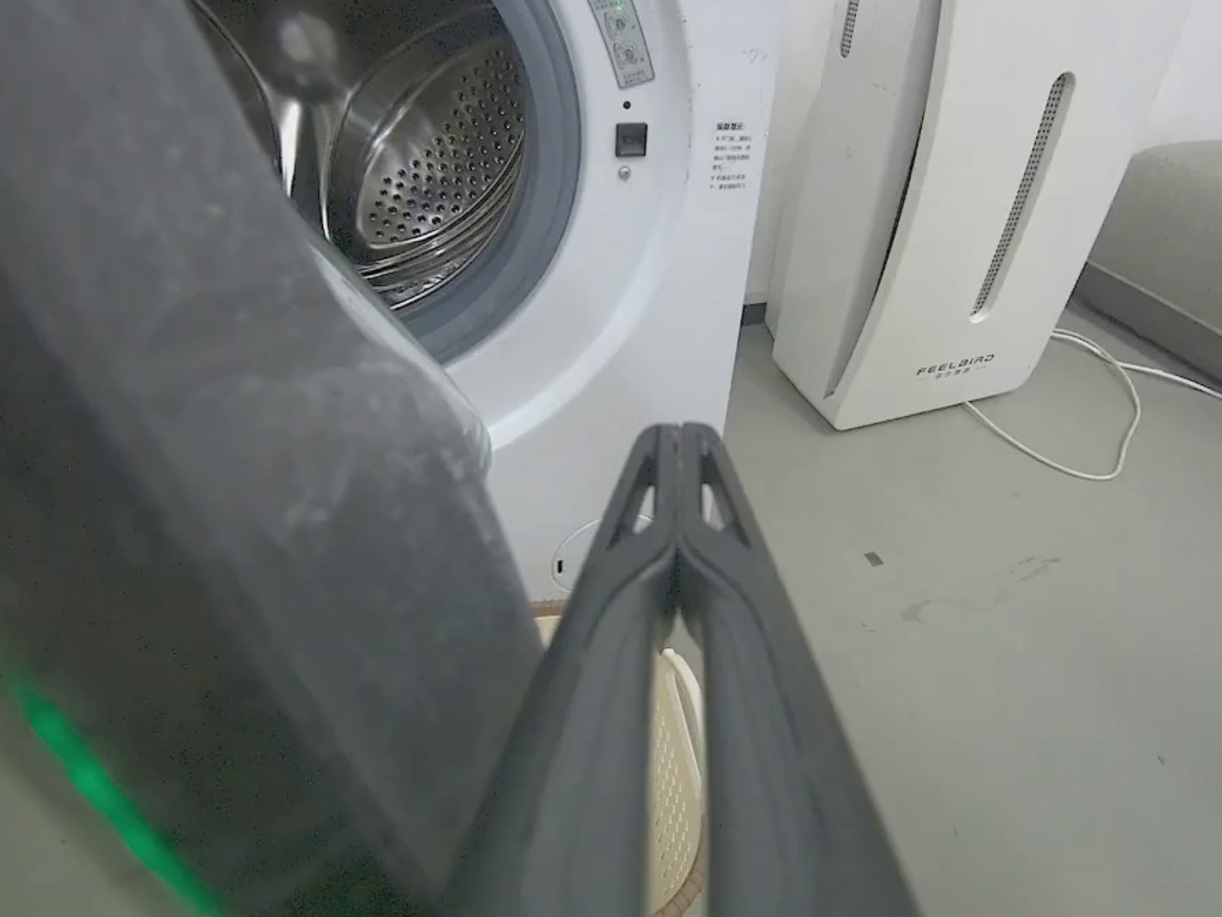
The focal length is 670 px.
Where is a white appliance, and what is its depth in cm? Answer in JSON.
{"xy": [1006, 26], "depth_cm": 66.2}
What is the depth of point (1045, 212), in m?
0.84
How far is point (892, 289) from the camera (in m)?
0.84
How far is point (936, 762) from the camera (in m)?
0.61
